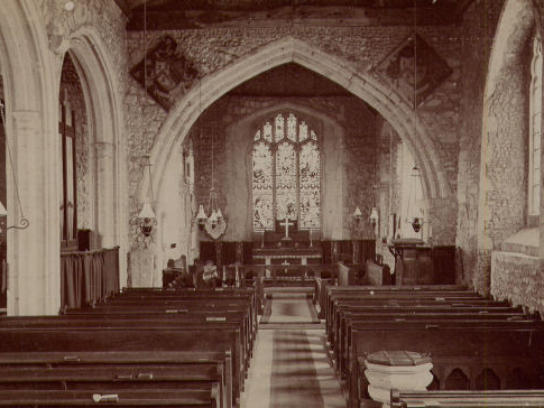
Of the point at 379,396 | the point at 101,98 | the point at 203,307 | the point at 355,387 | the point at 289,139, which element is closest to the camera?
the point at 379,396

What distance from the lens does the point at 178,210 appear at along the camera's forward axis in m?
17.4

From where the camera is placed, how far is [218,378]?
13.9 feet

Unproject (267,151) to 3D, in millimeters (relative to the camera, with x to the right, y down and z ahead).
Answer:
(-133, -1538, 20593)

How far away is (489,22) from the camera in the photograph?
1086cm

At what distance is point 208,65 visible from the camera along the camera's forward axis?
13.0 m

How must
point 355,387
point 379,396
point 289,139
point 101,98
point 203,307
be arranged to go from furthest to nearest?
point 289,139 → point 101,98 → point 203,307 → point 355,387 → point 379,396

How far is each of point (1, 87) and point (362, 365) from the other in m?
7.79

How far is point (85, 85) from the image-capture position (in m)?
11.7

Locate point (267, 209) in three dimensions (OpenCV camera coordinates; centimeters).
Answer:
(-13, 15, 2059)

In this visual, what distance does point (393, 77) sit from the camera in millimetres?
13036

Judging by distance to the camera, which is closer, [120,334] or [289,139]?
[120,334]

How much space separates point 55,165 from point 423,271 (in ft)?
22.1

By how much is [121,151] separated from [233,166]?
7868mm

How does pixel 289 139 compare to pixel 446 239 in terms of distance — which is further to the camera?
pixel 289 139

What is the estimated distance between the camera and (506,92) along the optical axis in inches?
429

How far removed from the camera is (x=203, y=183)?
20.1 metres

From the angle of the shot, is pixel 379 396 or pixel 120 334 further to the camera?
pixel 120 334

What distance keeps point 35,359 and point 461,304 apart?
4966mm

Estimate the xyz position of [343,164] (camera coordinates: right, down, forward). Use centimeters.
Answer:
(207, -115, 2015)

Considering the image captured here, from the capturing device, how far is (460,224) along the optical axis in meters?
12.4

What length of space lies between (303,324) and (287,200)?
936 centimetres

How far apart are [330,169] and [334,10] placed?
8.02 m
